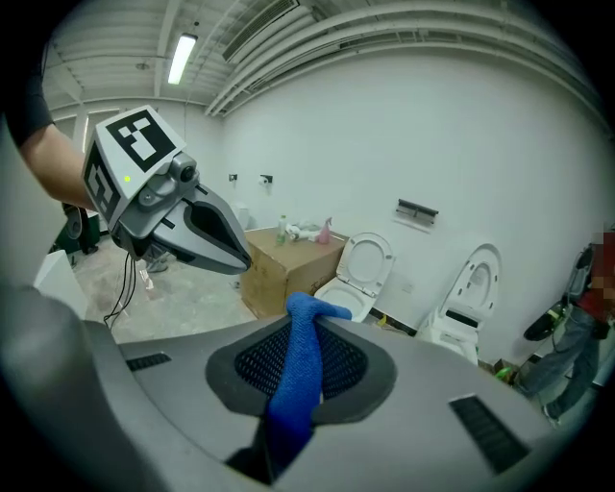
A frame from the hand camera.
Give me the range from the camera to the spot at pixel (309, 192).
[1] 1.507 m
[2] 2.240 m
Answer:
[1] 1.507 m
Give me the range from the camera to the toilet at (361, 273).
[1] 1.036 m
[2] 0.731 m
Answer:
[1] 1.036 m
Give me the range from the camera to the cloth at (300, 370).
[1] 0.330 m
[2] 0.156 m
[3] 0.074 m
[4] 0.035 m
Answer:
[3] 0.074 m
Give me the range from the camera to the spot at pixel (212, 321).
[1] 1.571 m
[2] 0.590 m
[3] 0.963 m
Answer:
[3] 0.963 m
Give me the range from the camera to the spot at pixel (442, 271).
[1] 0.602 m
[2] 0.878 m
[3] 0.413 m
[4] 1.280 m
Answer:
[2] 0.878 m
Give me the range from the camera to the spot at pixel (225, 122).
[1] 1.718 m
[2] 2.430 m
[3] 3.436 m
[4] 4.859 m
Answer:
[2] 2.430 m
